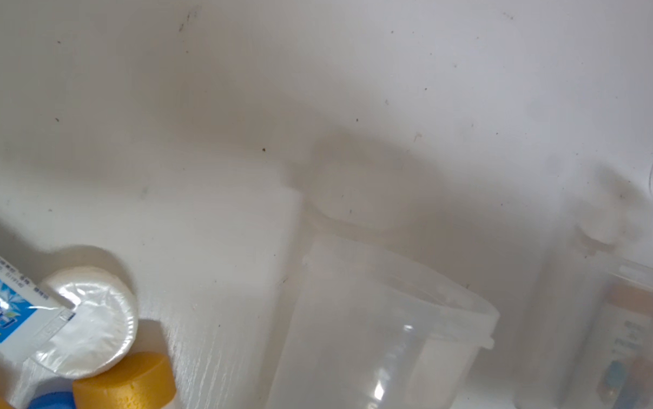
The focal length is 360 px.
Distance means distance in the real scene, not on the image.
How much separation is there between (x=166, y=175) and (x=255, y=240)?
0.052m

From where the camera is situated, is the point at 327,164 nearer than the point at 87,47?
No

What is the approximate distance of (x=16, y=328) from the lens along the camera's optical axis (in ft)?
0.388

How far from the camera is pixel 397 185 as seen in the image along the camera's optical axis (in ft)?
0.717

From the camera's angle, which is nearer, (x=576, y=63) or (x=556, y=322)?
(x=576, y=63)

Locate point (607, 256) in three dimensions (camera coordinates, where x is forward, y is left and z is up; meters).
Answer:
(0.331, -0.218, -0.041)

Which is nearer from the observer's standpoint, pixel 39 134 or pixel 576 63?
pixel 39 134

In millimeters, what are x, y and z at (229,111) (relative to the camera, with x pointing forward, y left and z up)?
(163, 45, 39)

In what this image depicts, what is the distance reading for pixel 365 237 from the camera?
213 millimetres

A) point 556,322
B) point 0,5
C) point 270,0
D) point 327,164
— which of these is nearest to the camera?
point 0,5

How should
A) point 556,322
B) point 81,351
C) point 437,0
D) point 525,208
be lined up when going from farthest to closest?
point 556,322, point 525,208, point 437,0, point 81,351

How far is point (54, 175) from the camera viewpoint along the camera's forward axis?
13.0 centimetres

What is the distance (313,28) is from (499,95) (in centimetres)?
12.9

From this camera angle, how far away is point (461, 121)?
235mm

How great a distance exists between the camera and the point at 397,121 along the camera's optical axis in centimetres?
21.2

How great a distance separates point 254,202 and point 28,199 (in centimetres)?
9.5

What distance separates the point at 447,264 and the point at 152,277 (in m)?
0.183

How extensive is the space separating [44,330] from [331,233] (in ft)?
0.464

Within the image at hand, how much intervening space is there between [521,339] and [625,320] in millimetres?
95

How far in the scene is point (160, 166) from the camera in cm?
15.0

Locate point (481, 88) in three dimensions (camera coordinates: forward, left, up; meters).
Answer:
(0.239, -0.087, 0.062)

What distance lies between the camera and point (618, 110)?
1.022 feet

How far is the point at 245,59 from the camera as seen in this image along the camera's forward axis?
16.3cm
